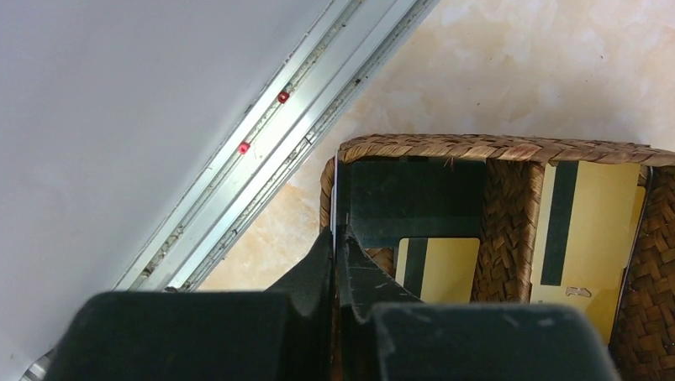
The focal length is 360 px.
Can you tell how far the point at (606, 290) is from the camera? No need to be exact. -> approx. 22 centimeters
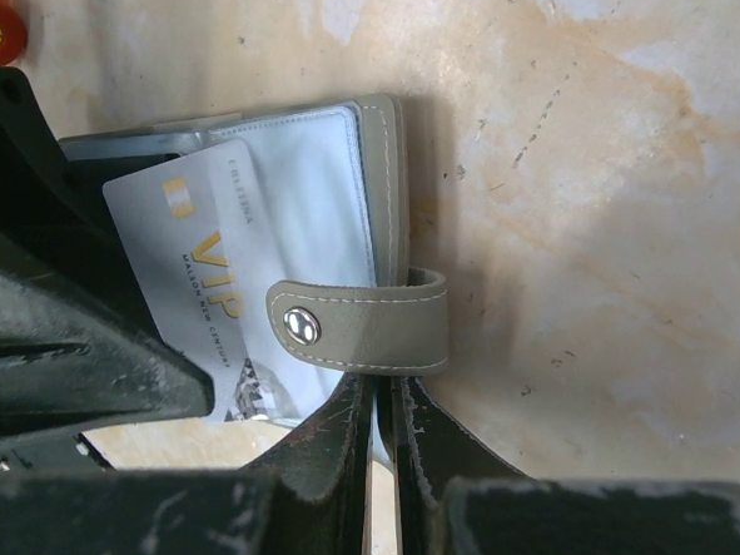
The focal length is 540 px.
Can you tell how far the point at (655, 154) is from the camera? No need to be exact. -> approx. 10 centimeters
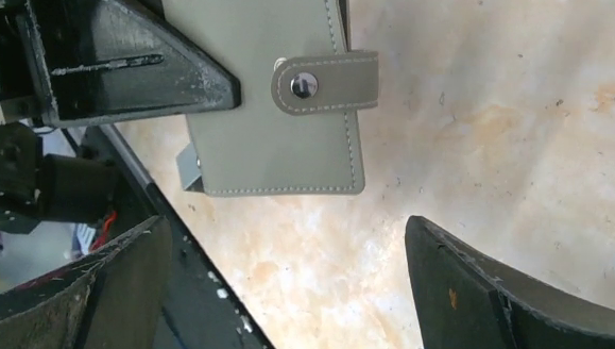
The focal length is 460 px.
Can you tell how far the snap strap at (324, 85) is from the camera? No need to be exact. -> approx. 16 centimeters
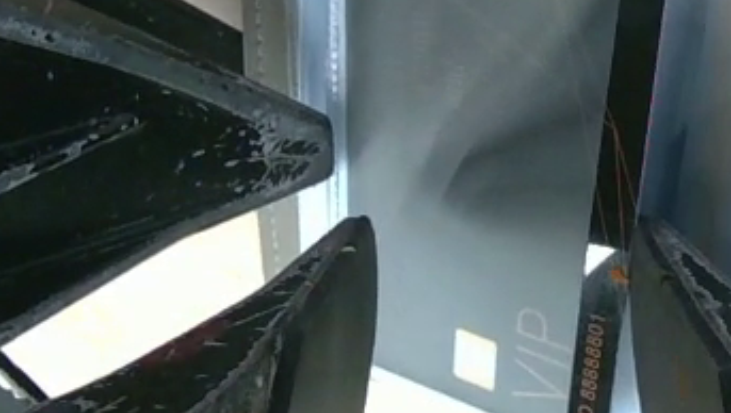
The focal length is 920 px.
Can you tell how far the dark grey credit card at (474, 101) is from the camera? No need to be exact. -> approx. 14 centimeters
